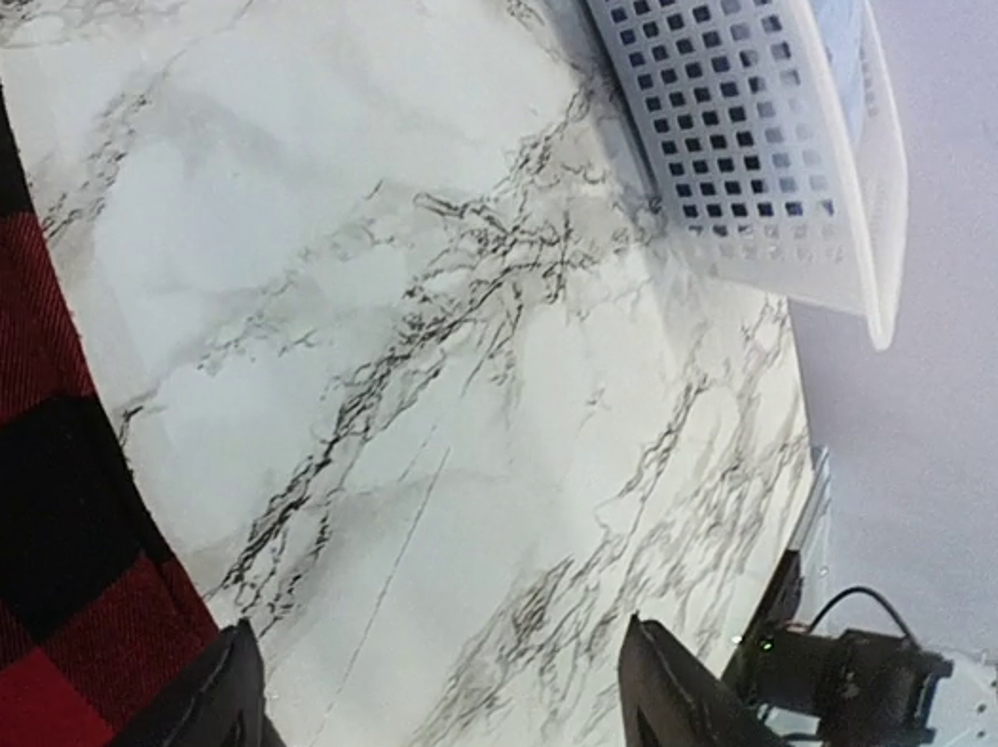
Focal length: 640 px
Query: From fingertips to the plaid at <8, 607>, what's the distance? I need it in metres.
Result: 0.077 metres
